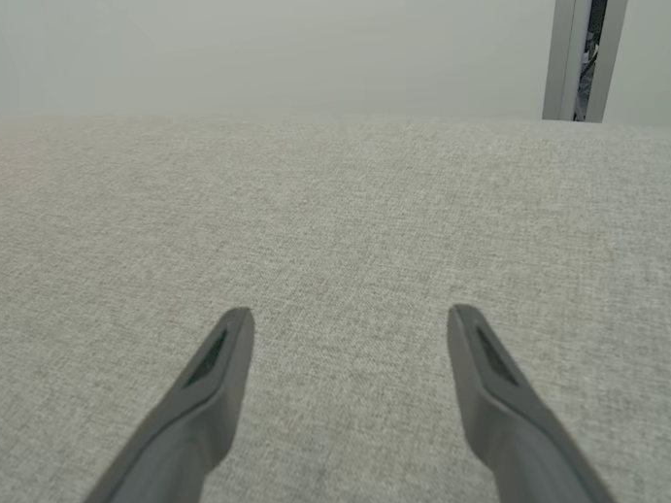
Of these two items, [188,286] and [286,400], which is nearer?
[286,400]

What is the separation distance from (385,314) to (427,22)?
1.589 ft

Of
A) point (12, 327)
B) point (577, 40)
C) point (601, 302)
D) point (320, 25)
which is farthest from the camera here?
point (320, 25)

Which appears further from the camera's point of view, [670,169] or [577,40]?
[577,40]

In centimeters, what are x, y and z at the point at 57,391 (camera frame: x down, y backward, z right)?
(4.3, -14.6, -8.6)

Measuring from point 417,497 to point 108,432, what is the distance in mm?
86

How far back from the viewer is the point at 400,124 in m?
0.305

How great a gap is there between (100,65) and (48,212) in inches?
24.12

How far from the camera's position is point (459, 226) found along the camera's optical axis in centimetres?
18.8

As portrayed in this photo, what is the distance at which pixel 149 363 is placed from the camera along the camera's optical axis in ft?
0.491

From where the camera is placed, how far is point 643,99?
511 millimetres

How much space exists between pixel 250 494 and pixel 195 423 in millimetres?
47

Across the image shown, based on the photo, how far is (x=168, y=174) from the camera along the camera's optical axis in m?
0.269

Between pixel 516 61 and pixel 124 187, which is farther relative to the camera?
pixel 516 61

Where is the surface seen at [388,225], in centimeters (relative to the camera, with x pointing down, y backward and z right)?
(-1.0, -19.5, 2.1)

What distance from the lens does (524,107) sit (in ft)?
1.830

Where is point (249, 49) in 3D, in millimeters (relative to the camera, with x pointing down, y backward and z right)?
(-265, -643, -114)

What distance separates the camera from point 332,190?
0.227 m

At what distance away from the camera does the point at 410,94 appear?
596 millimetres

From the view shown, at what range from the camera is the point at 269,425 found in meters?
0.125

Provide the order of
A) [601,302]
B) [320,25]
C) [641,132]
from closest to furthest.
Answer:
[601,302], [641,132], [320,25]

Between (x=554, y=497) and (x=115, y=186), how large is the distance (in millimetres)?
261

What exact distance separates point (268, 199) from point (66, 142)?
216 mm
